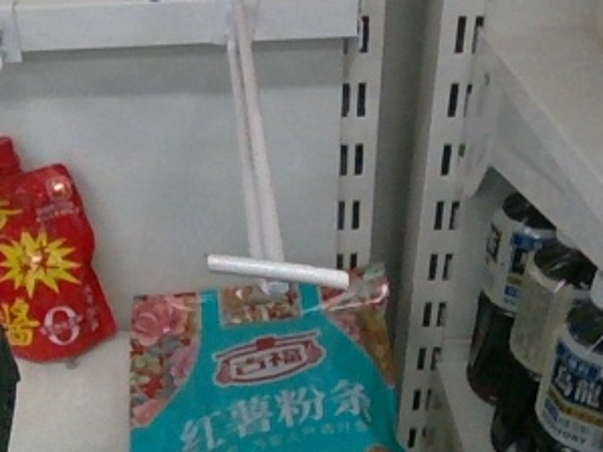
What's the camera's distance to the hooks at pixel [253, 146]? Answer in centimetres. 33.6 centimetres
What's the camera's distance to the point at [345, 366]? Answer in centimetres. 55.5 centimetres
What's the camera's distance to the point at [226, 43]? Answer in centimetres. 50.6 centimetres
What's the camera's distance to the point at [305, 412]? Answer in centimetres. 51.7 centimetres
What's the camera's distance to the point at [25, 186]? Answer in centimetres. 56.5 centimetres
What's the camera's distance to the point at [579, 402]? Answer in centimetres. 48.1 centimetres
